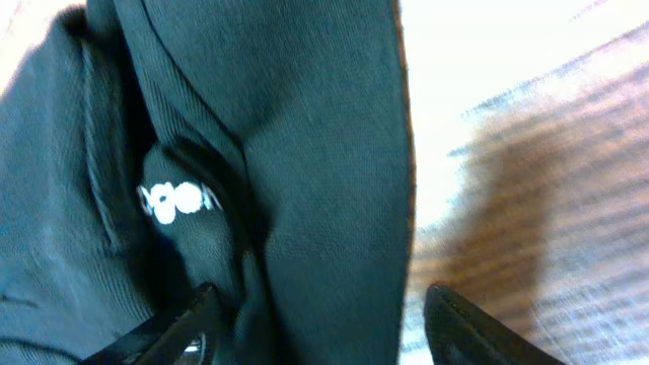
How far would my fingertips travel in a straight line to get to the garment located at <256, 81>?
~2.6 in

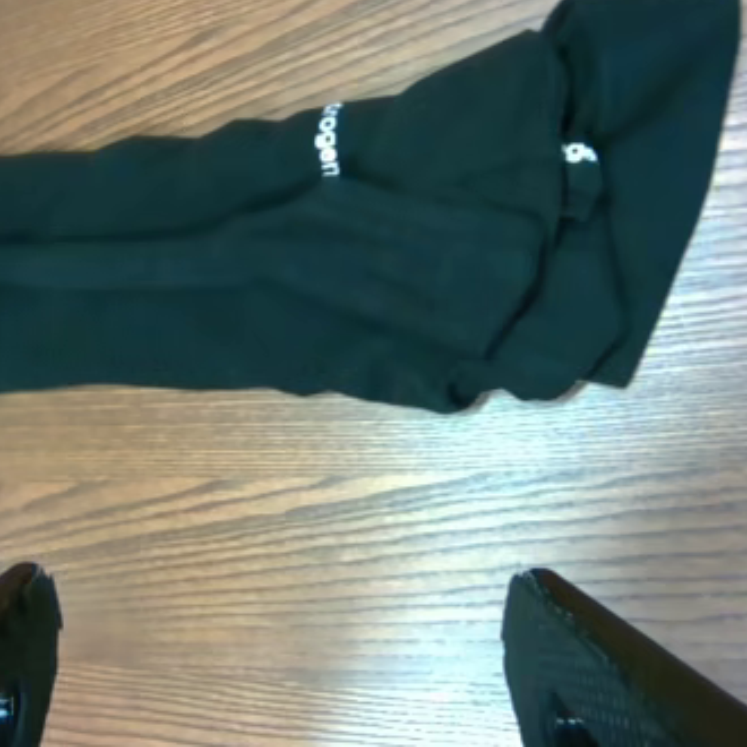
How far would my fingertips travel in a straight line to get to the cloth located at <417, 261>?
~11.0 in

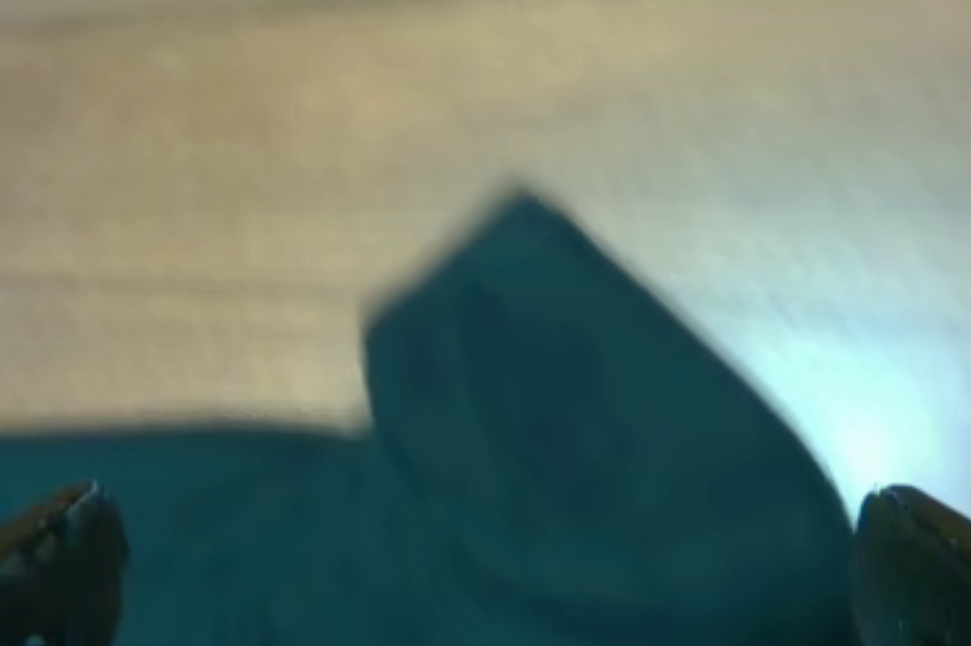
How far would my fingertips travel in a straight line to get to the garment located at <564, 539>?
~10.7 in

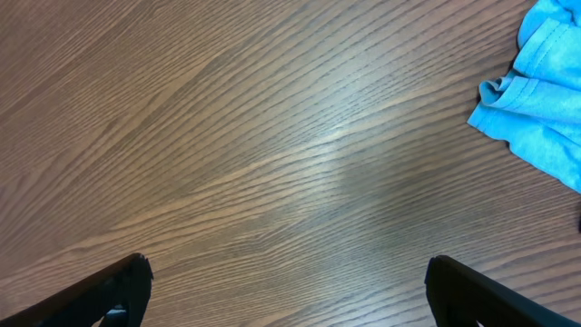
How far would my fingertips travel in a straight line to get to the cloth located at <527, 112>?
~8.8 in

